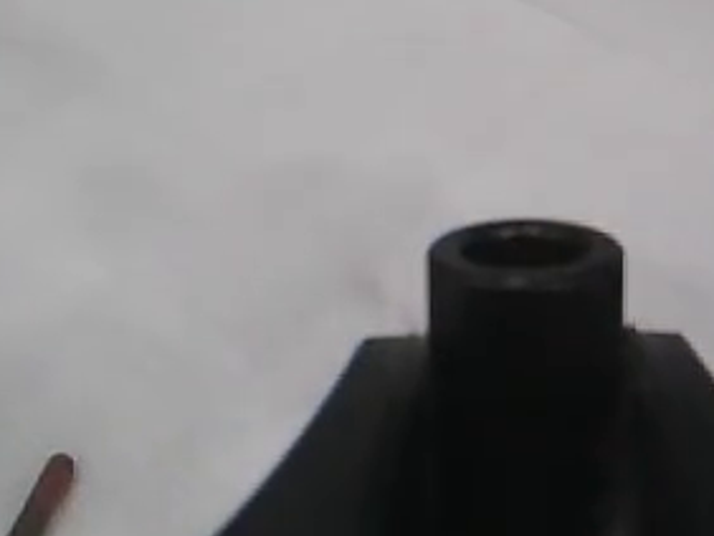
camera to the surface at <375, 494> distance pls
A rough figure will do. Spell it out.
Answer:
nine centimetres
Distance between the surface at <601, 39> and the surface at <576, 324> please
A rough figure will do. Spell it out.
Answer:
sixty-five centimetres
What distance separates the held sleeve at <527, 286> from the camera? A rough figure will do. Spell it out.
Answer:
ten centimetres
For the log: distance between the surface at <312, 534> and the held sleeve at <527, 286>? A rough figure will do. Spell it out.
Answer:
three centimetres
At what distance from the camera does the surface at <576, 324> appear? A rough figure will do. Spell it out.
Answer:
ten centimetres
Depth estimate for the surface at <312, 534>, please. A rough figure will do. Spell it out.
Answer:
nine centimetres
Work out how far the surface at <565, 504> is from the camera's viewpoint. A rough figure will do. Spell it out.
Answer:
eleven centimetres
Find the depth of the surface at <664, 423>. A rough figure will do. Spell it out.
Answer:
ten centimetres
